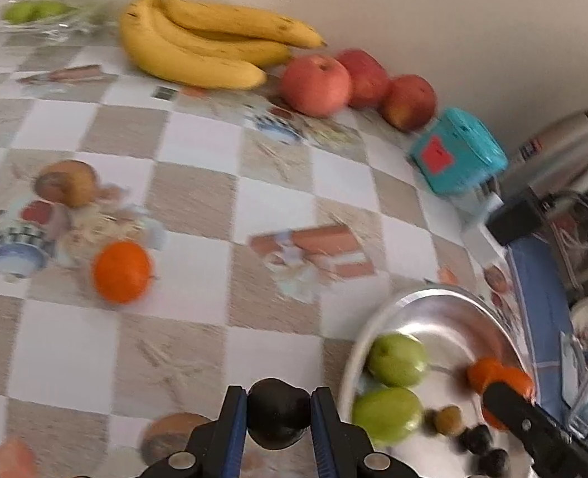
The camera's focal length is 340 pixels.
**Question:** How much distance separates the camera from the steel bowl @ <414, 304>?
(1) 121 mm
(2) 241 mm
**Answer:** (2)

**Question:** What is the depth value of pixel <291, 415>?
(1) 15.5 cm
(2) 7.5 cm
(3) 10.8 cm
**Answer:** (3)

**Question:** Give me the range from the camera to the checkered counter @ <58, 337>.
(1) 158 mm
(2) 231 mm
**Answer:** (1)

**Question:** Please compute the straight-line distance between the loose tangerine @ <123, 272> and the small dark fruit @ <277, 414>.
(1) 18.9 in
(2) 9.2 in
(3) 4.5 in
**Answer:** (3)

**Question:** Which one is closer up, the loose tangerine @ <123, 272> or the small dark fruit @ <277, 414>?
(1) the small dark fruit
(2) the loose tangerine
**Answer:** (1)

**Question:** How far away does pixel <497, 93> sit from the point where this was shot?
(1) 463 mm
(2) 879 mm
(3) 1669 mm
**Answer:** (1)

